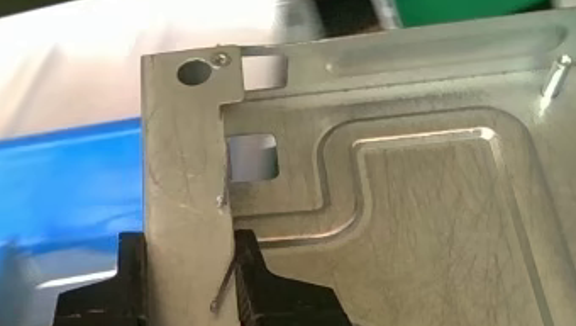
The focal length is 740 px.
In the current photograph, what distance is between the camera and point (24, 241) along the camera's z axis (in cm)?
45.6

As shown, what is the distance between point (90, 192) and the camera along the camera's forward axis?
0.430 metres

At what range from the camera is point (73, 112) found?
1.976ft

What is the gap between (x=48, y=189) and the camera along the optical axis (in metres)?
0.432

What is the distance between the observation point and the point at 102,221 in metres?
0.442

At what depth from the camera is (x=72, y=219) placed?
17.48 inches

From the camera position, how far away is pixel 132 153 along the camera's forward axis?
41.1 cm

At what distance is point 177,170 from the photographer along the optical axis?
6.64 inches

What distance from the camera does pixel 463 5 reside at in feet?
5.139
